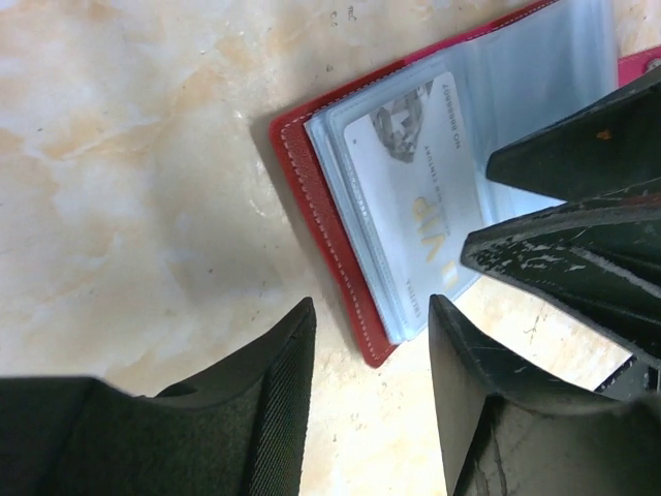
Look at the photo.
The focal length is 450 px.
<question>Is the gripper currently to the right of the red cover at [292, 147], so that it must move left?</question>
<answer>yes</answer>
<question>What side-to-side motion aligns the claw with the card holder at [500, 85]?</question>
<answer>Taken left-right from the claw, the card holder at [500, 85] is located 5.0 centimetres right.</answer>
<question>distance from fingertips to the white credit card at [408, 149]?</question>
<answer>Measured from the fingertips, the white credit card is 5.6 centimetres away.</answer>
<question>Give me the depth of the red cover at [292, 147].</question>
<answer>The photo places the red cover at [292, 147] at a depth of 13.8 centimetres.</answer>
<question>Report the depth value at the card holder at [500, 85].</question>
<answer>In camera coordinates, the card holder at [500, 85] has a depth of 17.8 centimetres.</answer>
